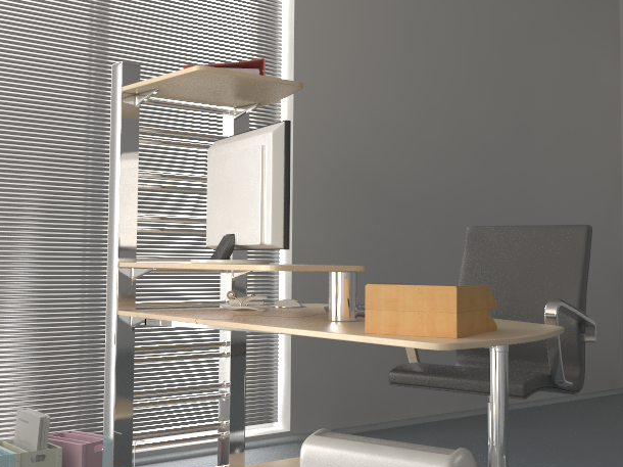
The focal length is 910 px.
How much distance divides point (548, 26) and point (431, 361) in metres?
2.45

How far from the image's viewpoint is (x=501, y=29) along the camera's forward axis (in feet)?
18.9

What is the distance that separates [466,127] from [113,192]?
9.89ft

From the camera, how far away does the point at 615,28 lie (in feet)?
21.8

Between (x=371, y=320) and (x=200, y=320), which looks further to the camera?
(x=200, y=320)

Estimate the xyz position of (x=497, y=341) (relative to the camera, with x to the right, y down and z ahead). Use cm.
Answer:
(42, 24, 206)

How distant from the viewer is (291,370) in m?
4.58

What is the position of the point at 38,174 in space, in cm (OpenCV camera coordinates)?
(-115, -25, 377)

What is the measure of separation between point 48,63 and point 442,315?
2417mm

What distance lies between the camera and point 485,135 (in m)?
5.64

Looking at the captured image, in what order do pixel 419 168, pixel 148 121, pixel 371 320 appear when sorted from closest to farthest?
pixel 371 320 → pixel 148 121 → pixel 419 168

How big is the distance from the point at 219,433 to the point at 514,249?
1303 millimetres

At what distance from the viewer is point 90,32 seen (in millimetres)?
3940

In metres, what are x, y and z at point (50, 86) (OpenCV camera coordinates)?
(-1.12, -0.63, 3.81)

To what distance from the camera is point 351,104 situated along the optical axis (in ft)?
16.0

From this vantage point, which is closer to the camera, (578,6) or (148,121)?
(148,121)

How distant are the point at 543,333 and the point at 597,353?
441 cm

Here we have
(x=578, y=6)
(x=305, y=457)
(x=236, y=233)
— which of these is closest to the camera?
(x=305, y=457)

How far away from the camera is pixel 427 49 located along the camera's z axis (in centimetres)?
530

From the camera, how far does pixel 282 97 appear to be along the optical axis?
309cm

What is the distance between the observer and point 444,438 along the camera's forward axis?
4724mm

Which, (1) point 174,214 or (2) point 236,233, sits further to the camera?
(1) point 174,214

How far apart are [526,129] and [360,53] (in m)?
1.52
